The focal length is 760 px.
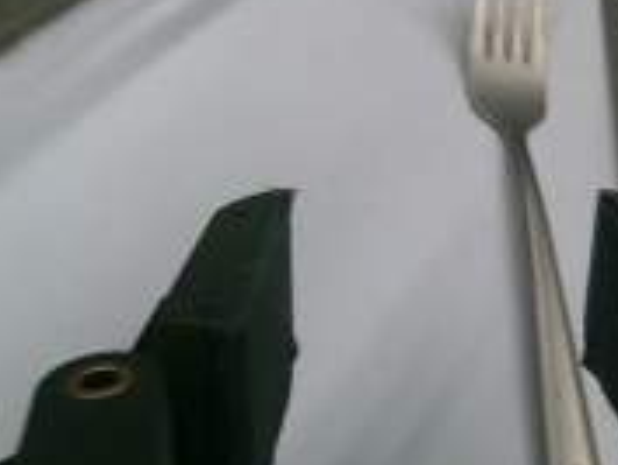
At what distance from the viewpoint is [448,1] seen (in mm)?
238

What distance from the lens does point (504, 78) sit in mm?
216

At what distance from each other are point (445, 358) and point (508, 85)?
89 mm

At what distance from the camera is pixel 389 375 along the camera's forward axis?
16.4 centimetres

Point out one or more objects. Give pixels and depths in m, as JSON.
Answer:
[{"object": "fork handle", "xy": [553, 379], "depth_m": 0.163}]

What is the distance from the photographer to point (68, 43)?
21.4 cm

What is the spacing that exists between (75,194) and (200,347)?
0.12 metres

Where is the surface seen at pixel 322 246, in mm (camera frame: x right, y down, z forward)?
(4, 3, 182)

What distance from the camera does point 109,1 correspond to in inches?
8.87

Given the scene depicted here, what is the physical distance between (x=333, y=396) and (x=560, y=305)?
0.06m

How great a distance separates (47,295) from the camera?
170 millimetres

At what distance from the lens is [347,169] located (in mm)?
196

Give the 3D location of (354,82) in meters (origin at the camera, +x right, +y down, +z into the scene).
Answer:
(0.013, -0.043, 0.214)

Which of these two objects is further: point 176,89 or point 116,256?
point 176,89

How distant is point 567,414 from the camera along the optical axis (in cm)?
16.0

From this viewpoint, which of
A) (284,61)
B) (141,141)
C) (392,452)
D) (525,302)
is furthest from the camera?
(284,61)

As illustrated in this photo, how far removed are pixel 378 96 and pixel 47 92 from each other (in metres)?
0.09

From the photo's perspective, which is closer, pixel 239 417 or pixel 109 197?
pixel 239 417
